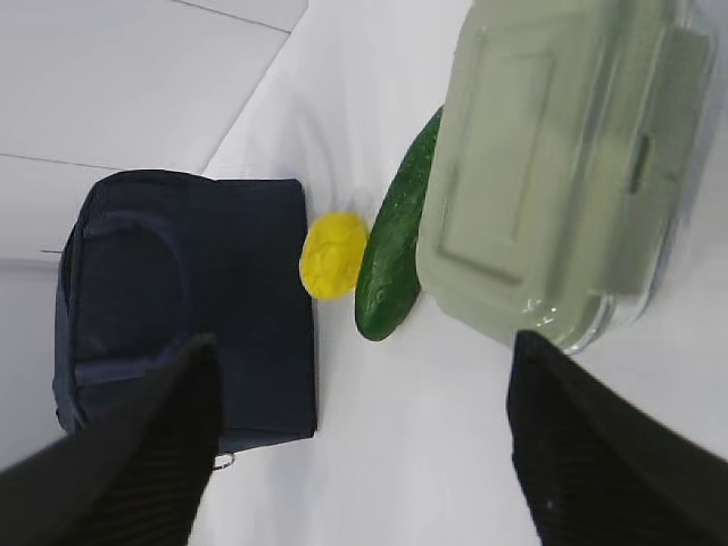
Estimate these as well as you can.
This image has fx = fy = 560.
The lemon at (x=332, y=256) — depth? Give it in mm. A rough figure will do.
399 millimetres
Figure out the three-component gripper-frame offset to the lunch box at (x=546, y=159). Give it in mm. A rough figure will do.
66 millimetres to the right, 22 millimetres up and 90 millimetres forward
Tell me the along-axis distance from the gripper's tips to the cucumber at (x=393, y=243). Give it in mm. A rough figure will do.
194 millimetres
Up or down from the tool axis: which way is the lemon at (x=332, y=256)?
down
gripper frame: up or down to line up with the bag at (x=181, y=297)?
down
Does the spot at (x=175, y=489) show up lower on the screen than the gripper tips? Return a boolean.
true
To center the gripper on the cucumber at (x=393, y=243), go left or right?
right
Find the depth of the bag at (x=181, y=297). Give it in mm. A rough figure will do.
392 millimetres
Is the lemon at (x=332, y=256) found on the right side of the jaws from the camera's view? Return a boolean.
false
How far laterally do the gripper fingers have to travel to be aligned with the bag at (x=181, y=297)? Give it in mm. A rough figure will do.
122 millimetres to the left
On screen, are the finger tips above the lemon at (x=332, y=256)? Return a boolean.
false
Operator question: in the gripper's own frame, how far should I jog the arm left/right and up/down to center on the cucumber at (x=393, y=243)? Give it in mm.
22 millimetres to the right and 55 millimetres down
